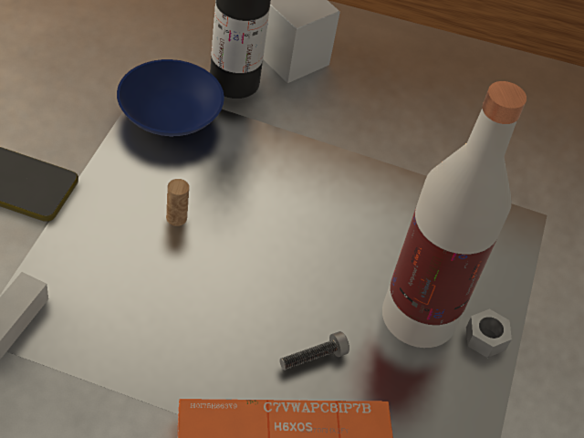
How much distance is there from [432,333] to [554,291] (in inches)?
6.53

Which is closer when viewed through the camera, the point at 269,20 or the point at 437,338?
the point at 437,338

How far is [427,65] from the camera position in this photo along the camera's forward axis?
48.34 inches

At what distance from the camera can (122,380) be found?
2.921 feet

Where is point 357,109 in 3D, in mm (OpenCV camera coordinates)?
(77, -129, 1159)

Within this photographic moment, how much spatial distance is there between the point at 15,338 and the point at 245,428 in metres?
0.235

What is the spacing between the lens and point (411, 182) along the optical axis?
109.5 centimetres

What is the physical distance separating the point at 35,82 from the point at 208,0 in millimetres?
261

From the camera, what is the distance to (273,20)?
1141 mm

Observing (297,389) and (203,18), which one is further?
(203,18)

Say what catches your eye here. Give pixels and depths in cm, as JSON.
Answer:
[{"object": "bowl", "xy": [170, 97], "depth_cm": 112.8}, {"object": "bottle", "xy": [454, 227], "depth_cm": 81.7}]

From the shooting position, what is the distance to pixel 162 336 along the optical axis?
926 mm

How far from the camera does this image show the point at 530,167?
1134 millimetres

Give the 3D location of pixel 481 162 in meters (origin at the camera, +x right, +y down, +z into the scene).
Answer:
(0.152, -0.045, 0.786)

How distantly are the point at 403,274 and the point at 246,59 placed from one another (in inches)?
13.45

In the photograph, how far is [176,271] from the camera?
0.976 m

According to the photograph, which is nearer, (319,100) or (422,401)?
(422,401)

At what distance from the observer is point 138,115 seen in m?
1.098
